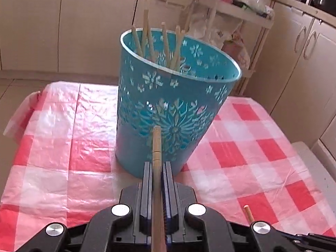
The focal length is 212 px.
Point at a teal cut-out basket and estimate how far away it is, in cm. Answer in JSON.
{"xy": [172, 111], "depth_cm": 18.6}
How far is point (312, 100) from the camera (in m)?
0.752
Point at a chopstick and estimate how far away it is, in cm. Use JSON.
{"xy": [156, 234], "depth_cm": 10.9}
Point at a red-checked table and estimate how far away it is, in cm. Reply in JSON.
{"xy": [251, 166], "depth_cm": 32.1}
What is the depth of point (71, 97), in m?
0.358
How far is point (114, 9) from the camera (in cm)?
92.7
